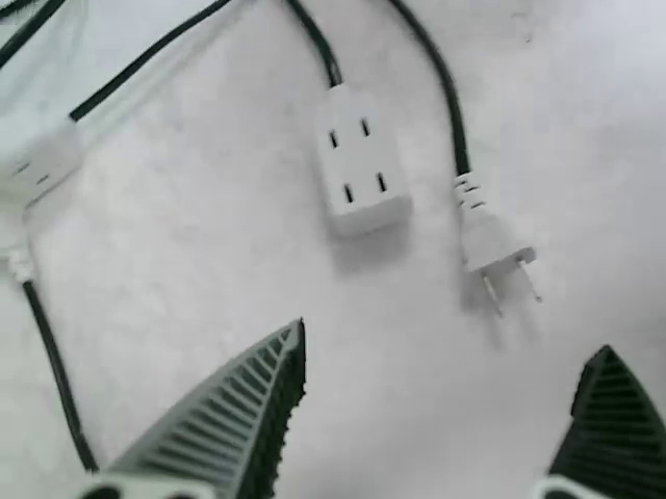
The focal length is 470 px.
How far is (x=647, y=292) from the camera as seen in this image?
0.15 m

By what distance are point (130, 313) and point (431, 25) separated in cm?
16.1

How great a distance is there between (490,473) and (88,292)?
0.16 meters

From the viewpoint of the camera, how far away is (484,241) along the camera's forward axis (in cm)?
16.0

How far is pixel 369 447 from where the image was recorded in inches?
6.29

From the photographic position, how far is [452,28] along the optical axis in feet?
0.59

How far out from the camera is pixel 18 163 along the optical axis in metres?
0.20

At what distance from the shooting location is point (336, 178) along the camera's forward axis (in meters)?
0.17

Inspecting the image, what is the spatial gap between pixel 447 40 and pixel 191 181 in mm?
112

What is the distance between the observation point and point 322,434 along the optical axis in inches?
6.44

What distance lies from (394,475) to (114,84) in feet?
0.62

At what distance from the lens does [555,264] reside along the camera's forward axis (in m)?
0.16

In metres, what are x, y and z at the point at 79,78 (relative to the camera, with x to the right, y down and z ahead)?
(-0.104, -0.071, 0.203)

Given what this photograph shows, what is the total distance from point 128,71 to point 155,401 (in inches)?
5.34

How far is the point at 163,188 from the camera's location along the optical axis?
19.2cm

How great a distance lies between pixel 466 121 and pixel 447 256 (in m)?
0.05

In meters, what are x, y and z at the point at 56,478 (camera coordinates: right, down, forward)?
(-0.103, 0.090, 0.182)

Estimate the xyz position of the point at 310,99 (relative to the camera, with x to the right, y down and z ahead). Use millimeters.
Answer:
(-5, -57, 187)
